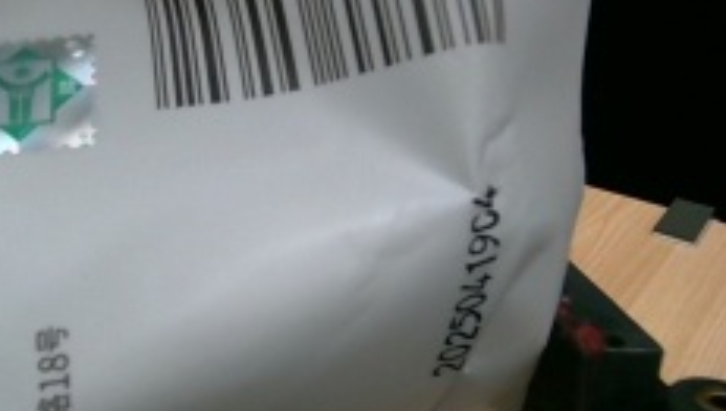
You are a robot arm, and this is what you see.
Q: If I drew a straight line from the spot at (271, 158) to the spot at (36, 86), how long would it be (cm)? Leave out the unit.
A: 2.6
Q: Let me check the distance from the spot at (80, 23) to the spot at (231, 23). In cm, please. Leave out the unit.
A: 1.6
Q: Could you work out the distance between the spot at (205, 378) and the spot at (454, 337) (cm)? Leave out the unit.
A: 2.3
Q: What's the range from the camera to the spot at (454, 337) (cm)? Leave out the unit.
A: 6.5
